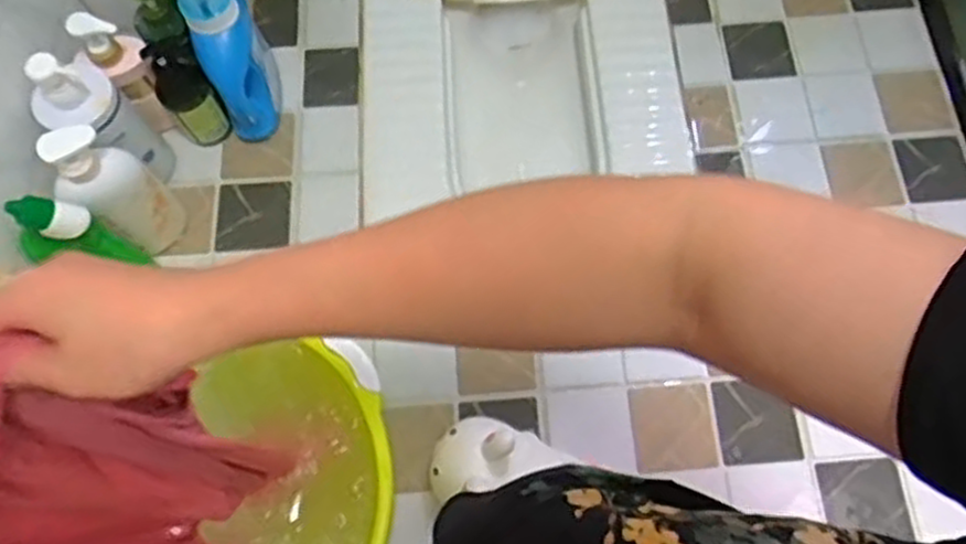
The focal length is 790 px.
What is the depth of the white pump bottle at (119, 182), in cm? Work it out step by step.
Edge pixels: (37, 139), (181, 236)
Actual span ≈ 19.5 cm
Span in the image = √((181 − 37)² + (236 − 139)²) = 174 px
Depth = focal length × actual span / span in the image = 790 × 19.5 / 174 = 88.5 cm
